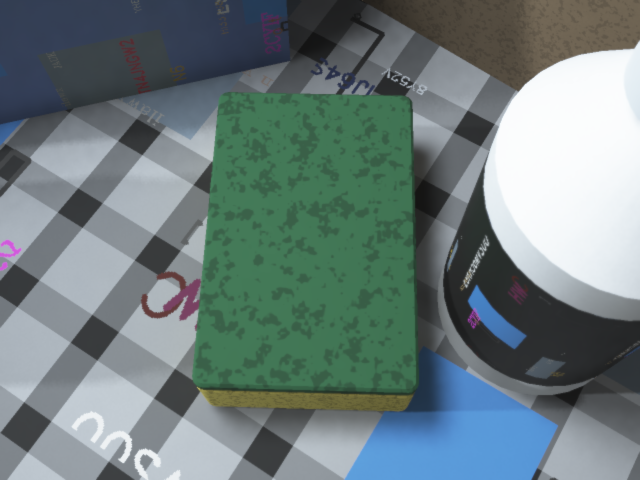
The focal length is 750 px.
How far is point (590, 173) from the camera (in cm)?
16.2
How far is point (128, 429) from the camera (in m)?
0.260
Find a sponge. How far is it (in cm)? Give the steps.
Position in the image: (310, 254)
Endpoints: (304, 408), (311, 94)
Apparent size = √((311 - 304)² + (408 - 94)²) = 314 px
Actual size ≈ 11.1 cm
Depth = focal length × actual size / apparent size = 750 × 11.1 / 314 = 26.5 cm
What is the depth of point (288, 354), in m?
0.235
